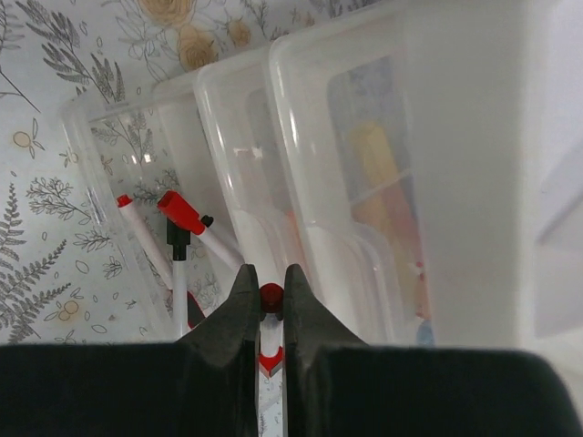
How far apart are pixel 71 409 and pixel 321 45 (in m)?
0.151

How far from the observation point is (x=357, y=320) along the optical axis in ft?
0.662

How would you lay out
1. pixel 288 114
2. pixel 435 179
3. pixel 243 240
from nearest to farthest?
pixel 435 179 → pixel 288 114 → pixel 243 240

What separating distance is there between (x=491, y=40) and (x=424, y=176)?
0.042m

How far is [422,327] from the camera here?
0.558 feet

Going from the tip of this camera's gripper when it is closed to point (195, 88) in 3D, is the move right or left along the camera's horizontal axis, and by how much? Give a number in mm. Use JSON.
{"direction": "left", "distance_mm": 43}

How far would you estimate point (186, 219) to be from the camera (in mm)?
251

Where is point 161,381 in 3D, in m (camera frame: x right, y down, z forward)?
(-0.011, 0.013, 0.031)

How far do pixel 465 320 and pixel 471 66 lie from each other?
3.25 inches

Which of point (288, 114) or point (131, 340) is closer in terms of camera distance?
point (288, 114)

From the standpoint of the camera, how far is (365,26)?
137mm

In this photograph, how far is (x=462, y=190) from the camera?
120 millimetres

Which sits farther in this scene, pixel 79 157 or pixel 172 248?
pixel 172 248

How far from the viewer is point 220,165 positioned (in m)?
0.213

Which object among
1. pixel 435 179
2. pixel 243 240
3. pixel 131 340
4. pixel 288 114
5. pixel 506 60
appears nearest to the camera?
pixel 506 60

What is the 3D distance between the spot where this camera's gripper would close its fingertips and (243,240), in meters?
0.085

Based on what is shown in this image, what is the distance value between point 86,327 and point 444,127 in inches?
9.65

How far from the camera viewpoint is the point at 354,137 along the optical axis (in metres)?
0.161

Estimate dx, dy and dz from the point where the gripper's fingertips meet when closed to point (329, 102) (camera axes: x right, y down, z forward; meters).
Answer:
(0.023, -0.067, 0.012)

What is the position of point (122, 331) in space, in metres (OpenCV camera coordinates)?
(-0.118, 0.079, 0.267)

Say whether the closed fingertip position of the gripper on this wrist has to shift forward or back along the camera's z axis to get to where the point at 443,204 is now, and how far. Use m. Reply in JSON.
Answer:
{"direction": "back", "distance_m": 0.022}

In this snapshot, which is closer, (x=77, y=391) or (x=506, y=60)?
(x=77, y=391)

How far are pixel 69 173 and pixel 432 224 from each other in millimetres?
209

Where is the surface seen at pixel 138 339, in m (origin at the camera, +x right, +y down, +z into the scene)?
(-0.109, 0.086, 0.275)

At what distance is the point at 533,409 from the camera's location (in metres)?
0.031

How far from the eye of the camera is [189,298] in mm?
272

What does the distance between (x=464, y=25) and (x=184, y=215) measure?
190mm
